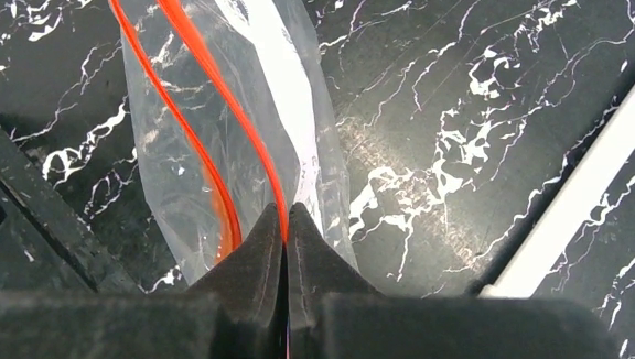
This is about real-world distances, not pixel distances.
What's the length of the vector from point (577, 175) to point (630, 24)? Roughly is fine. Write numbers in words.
fourteen centimetres
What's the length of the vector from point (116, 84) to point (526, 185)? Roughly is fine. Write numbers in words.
thirty-five centimetres
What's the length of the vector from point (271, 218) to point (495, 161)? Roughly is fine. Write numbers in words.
thirty-one centimetres
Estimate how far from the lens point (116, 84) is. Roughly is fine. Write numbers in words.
forty centimetres
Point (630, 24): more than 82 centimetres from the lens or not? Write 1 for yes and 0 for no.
0
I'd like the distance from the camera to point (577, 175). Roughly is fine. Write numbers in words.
thirty-seven centimetres
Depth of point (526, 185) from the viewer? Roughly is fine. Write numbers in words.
thirty-nine centimetres
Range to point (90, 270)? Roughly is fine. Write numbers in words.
forty centimetres
